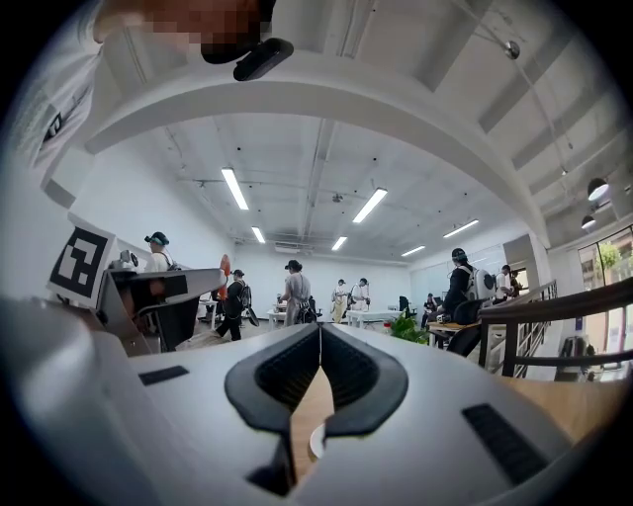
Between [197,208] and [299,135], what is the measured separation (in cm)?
337.1

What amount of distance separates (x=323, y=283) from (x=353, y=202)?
10.904 feet

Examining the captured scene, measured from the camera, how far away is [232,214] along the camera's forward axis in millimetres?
4297

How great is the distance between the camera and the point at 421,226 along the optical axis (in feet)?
15.981

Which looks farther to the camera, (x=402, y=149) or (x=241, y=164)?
(x=241, y=164)

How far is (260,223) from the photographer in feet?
16.088

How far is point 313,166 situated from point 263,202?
72.23 inches

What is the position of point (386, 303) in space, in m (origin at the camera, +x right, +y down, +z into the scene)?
(2.769, 2.213, 5.754)

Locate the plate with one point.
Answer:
(313, 441)

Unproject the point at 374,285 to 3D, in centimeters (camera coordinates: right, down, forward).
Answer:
(225.6, 141.7, 590.6)

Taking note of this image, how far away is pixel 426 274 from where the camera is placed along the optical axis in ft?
17.380

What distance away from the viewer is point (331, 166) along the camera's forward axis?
282.6cm

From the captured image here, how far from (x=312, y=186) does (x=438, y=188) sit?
317.5cm

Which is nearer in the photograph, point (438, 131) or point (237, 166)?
point (438, 131)

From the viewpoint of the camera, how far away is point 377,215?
4.485m

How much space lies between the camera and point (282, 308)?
2845 mm

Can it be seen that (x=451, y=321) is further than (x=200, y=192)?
No

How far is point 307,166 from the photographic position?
2.713 meters
